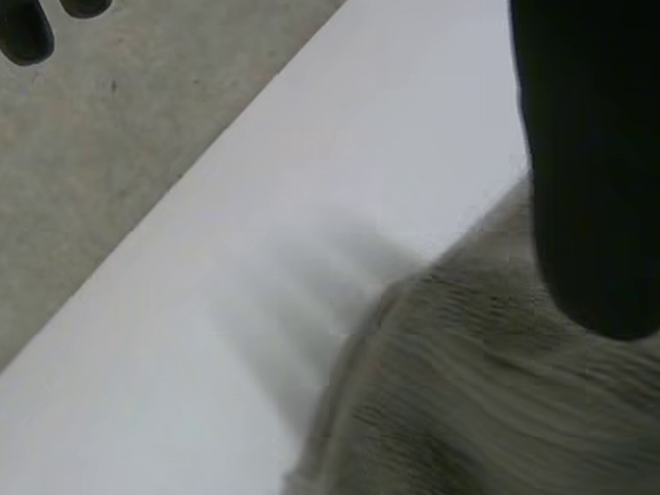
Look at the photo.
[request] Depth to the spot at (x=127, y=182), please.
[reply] 21.8 in from the camera.
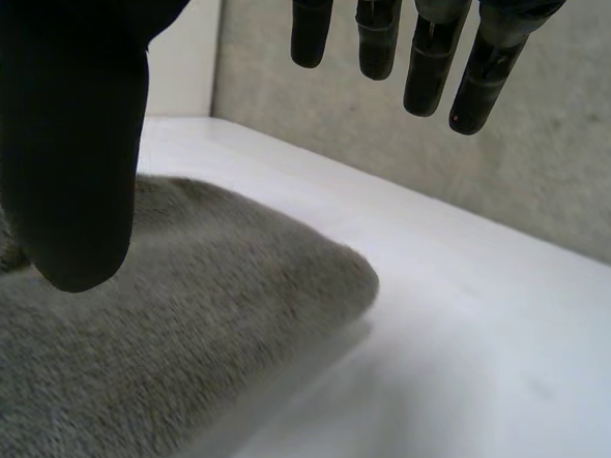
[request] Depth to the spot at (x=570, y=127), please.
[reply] 20.7 in from the camera.
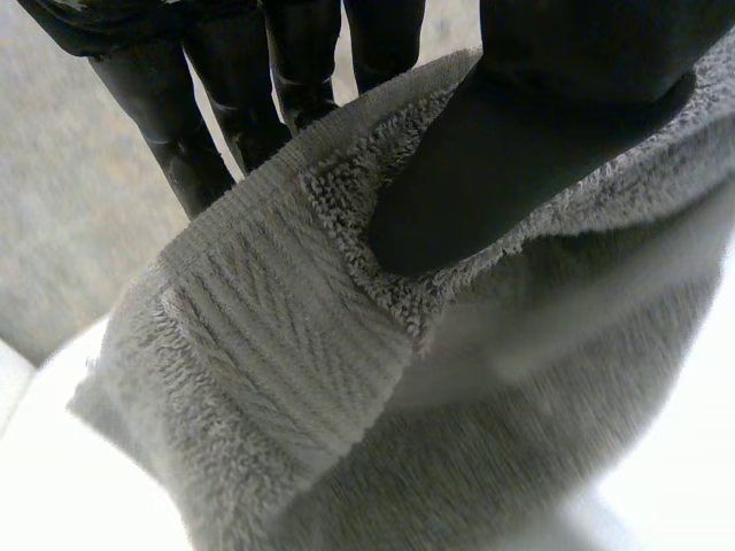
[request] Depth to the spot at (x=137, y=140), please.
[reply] 23.4 in from the camera.
